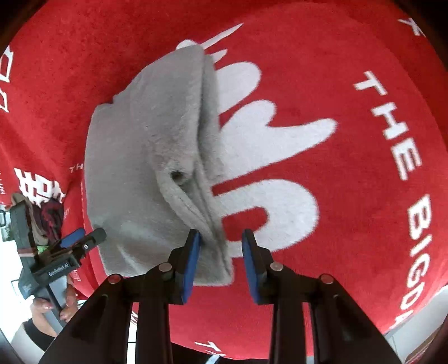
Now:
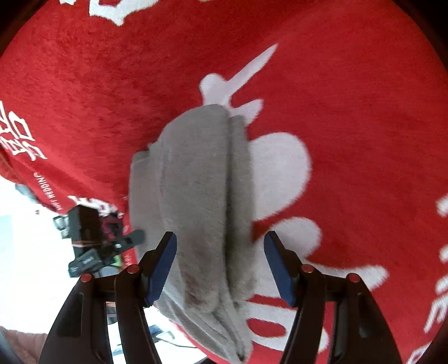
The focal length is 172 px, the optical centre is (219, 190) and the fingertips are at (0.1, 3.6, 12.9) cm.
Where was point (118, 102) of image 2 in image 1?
[112, 39]
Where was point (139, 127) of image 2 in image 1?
[115, 73]
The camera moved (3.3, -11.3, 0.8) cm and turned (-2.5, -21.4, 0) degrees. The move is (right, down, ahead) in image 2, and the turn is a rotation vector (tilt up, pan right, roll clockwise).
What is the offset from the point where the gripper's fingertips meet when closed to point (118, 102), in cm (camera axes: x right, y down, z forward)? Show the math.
In image 1: (112, 39)
Lens distortion: too large to triangulate
Depth by eye ≈ 17.1 cm
Right of the camera ≈ -13.0 cm
Down from the camera ≈ -11.3 cm
Offset = (right, down, depth) - fingertips = (-13.0, -11.3, 17.1) - (0.1, 3.6, 12.9) = (-13.1, -14.9, 4.2) cm
Between the fingers? no
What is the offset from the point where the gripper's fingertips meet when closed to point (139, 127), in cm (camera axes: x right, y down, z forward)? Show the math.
In image 1: (115, 73)
Lens distortion: too large to triangulate
Depth by eye ≈ 24.0 cm
Right of the camera ≈ -12.8 cm
Down from the camera ≈ -10.0 cm
Offset = (right, down, depth) - fingertips = (-12.8, -10.0, 24.0) - (0.1, 3.6, 12.9) = (-12.9, -13.6, 11.1) cm
Between the fingers? no
